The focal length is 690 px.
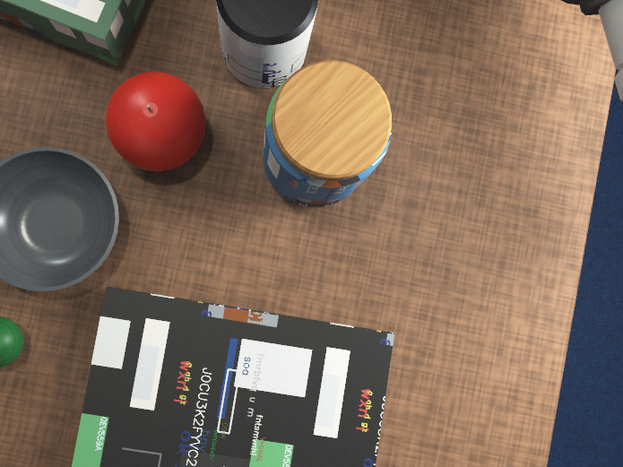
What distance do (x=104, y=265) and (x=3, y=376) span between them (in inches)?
4.69

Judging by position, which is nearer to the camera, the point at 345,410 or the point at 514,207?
the point at 345,410

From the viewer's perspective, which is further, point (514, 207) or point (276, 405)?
point (514, 207)

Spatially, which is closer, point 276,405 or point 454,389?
point 276,405

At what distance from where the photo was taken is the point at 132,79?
1.745 ft

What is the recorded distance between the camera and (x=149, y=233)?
580 millimetres

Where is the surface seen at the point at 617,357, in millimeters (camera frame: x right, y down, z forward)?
(620, 251, 1419)

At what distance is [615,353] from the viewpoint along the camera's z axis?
55.88 inches

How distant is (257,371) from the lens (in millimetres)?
557

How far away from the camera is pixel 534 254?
60.9 cm

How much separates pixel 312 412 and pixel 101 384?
168 millimetres

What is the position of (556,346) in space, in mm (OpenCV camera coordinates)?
(211, 98, 603)

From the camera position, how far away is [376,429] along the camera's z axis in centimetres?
56.1

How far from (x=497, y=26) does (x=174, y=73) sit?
11.43 inches

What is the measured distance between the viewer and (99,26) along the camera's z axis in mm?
534

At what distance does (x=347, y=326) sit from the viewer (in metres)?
0.567

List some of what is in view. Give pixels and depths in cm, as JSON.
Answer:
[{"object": "can", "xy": [265, 21], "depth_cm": 49.4}, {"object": "jar", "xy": [325, 133], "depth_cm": 47.0}, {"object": "bowl", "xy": [44, 219], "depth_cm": 56.9}]

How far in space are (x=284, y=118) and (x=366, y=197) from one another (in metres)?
0.155
